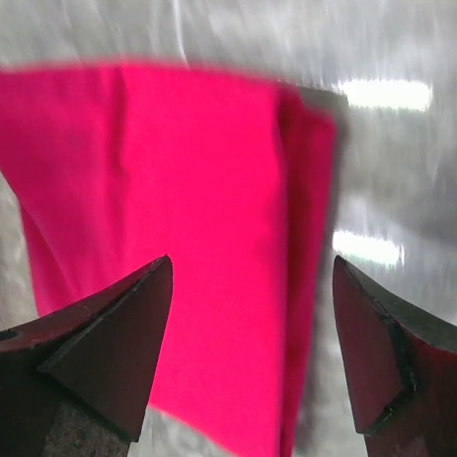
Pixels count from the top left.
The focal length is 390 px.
To line the gripper up with the cloth located at (x=132, y=163), it needs to move 71 mm to the left.
The cloth located at (x=132, y=163) lies ahead of the gripper tips, along the gripper axis, by 86 mm.
